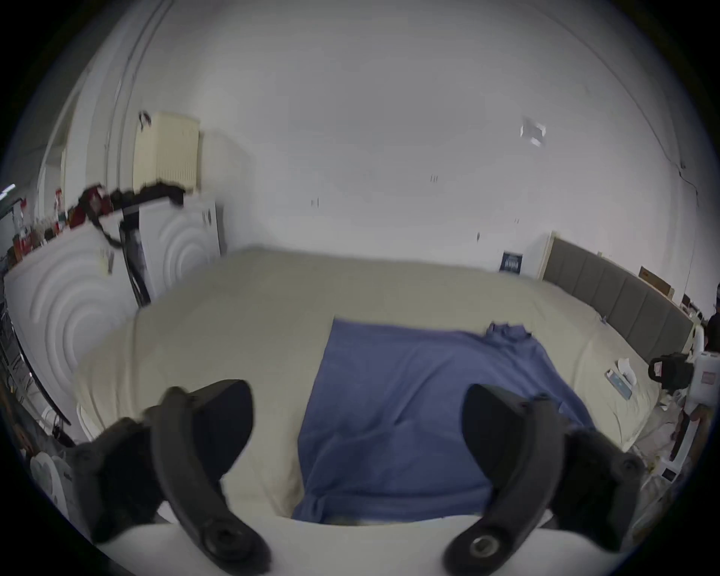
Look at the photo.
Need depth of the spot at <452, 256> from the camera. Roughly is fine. It's about 47 inches away.
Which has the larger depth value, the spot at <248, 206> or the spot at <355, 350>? The spot at <248, 206>.
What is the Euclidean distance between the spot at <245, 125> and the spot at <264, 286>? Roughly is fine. Roughly 40 inches.
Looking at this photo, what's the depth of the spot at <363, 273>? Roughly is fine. About 35 inches from the camera.
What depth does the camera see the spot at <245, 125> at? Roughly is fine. I'd say 35 inches.
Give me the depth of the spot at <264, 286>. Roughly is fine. It's roughly 28 inches from the lens.
